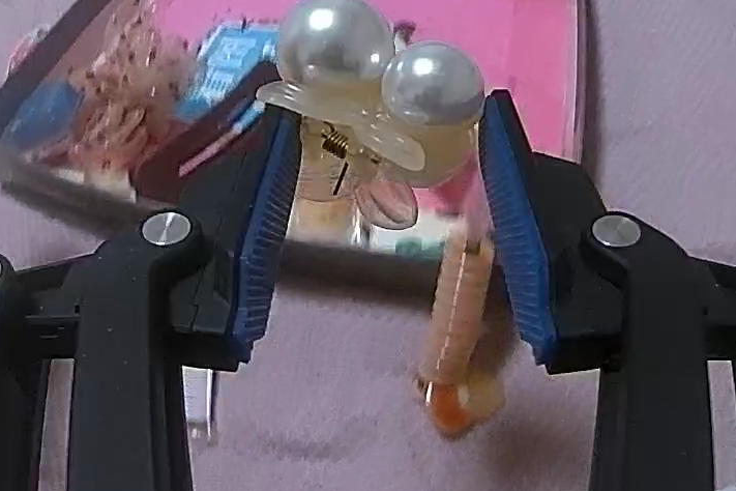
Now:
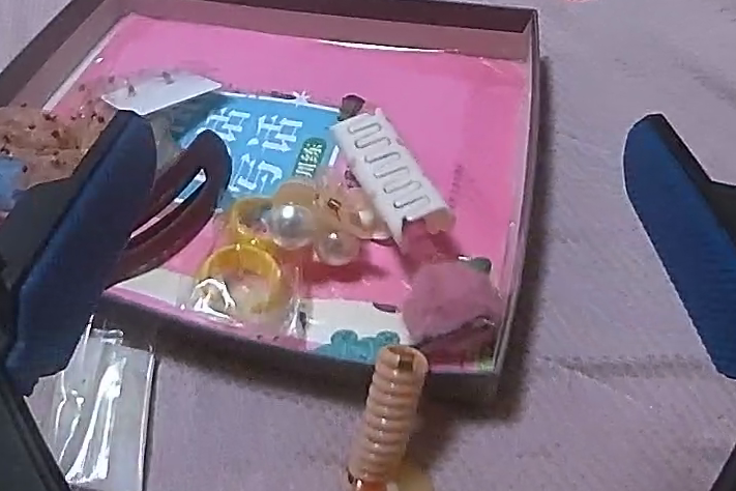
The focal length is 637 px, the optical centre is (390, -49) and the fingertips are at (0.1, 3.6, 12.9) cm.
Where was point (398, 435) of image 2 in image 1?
[465, 339]
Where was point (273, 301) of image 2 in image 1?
[335, 214]
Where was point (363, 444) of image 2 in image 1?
[432, 349]
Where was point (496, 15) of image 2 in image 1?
out of view
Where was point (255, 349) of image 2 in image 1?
[319, 261]
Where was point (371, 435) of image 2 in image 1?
[439, 340]
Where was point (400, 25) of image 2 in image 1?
out of view
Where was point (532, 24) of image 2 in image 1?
out of view
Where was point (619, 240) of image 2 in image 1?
[671, 135]
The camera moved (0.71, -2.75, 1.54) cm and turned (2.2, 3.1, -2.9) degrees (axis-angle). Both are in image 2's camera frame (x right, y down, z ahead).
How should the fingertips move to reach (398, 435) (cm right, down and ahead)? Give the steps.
In image 1: (465, 339)
Lens distortion: too large to triangulate
Depth by eye: about 17.1 cm
Right of the camera: about 0.3 cm
Down from the camera: about 16.5 cm
From the fingertips = (right, down, depth) - fingertips = (0.3, 16.5, 17.1) - (0.1, 3.6, 12.9) = (0.2, 12.9, 4.2) cm
Between the fingers? no
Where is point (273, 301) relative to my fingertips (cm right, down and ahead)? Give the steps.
In image 1: (335, 214)
Lens distortion: too large to triangulate
Depth by eye: about 23.6 cm
Right of the camera: about -4.9 cm
Down from the camera: about 14.7 cm
From the fingertips = (right, down, depth) - fingertips = (-4.9, 14.7, 23.6) - (0.1, 3.6, 12.9) = (-5.0, 11.1, 10.7) cm
Between the fingers? no
